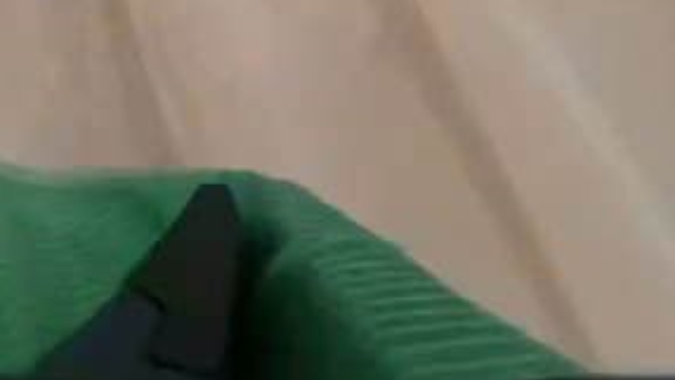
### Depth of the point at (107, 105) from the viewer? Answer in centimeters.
30 cm.

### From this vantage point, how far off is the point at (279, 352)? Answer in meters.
It's roughly 0.09 m from the lens.

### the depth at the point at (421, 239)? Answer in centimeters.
Close to 28 cm.

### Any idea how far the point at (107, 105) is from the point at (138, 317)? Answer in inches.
approx 10 in

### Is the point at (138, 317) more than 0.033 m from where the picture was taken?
Yes.

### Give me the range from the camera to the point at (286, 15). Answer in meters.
The point at (286, 15) sits about 0.31 m away.

